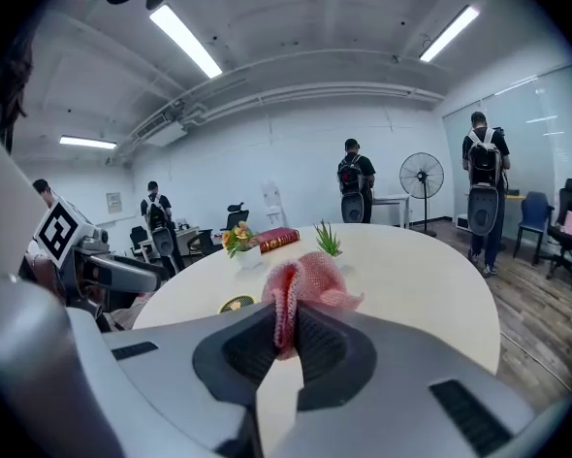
What is the true 3D distance from the surface at [374, 133] to the surface at [384, 152] in m? Tell me briefly. -> 0.46 m
Where along the depth axis is the surface at [239, 179], counting from the camera in m? Tell me briefly. -> Estimated at 2.94 m.
What depth does the camera see the surface at [187, 278] at in m? Tell me briefly. -> About 0.48 m.
Check: the surface at [189, 128] nearer than 5 m to camera? (Y/N) -> Y.
what is distance of the surface at [311, 220] to the camera
Give it in m. Answer in a sentence. -> The camera is 2.88 m from the surface at [311, 220].
i need the depth for the surface at [207, 172]
Give it in m. Tell me briefly. -> 3.00 m or so.
